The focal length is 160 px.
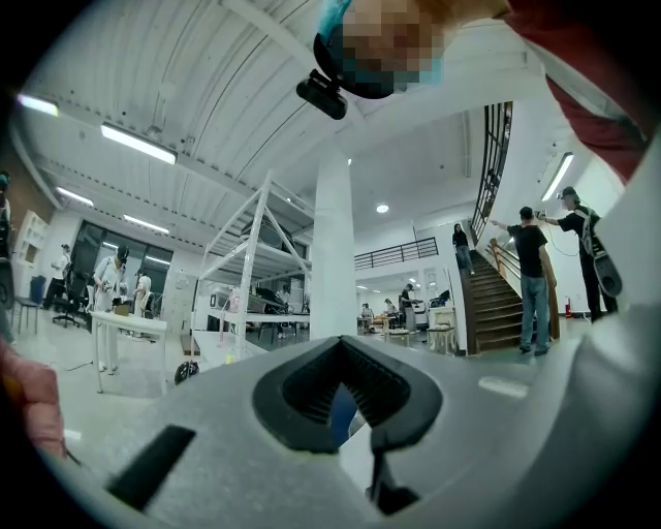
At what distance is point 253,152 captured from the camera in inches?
69.43

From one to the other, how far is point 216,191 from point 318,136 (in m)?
2.280

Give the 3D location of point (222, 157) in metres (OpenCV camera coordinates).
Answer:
(-1.663, -1.558, 1.760)

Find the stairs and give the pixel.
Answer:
(497, 307)

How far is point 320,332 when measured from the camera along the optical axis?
0.907 m

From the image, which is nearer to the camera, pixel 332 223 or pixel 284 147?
pixel 332 223

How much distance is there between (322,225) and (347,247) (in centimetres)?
24.1

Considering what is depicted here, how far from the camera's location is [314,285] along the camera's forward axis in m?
1.024

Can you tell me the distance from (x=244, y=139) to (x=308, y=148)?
860 mm

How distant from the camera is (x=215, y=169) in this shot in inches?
77.11

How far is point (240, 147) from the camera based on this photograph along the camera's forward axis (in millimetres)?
1645

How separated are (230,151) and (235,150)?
91 mm

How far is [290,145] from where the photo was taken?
5.608ft

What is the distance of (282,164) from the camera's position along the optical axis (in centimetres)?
203.0

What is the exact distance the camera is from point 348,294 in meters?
1.041

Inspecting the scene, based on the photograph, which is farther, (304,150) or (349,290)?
(304,150)

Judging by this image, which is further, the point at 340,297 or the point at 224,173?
the point at 224,173

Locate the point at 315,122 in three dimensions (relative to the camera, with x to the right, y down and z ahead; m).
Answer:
(-0.217, -1.586, 1.409)
